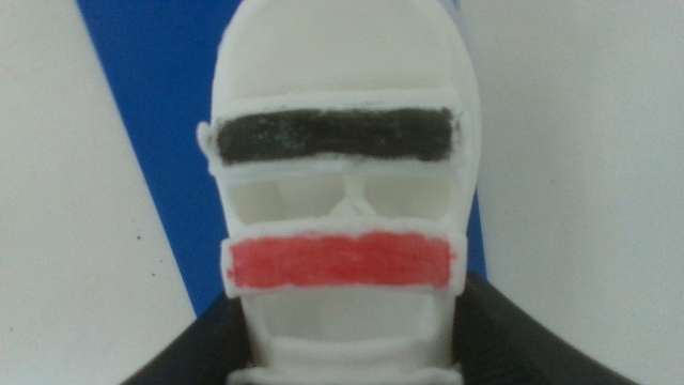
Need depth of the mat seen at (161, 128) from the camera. Roughly 141 mm.
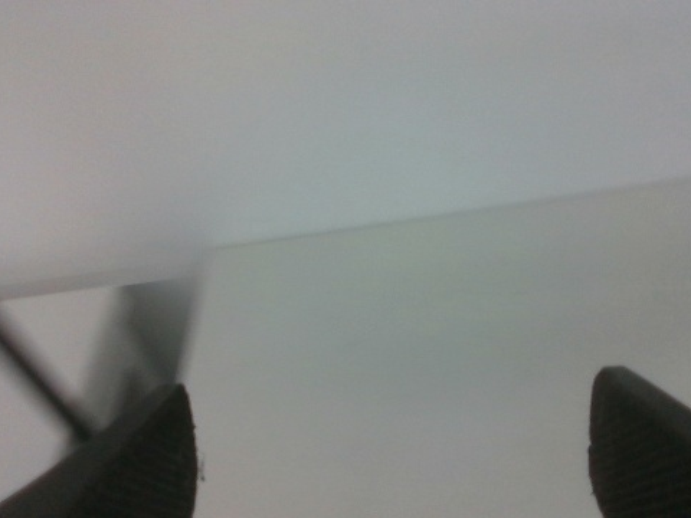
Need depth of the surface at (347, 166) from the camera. Roughly 626 mm.
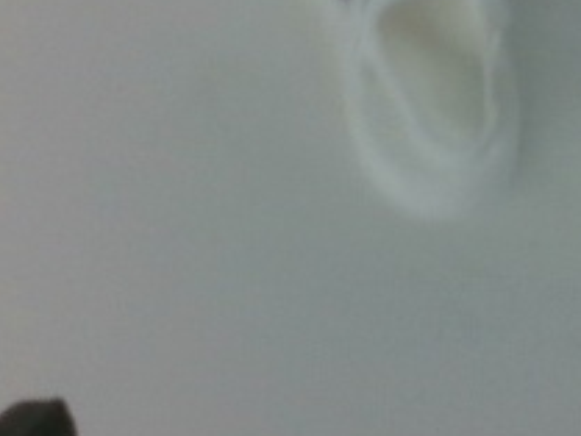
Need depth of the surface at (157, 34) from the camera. Roughly 357 mm.
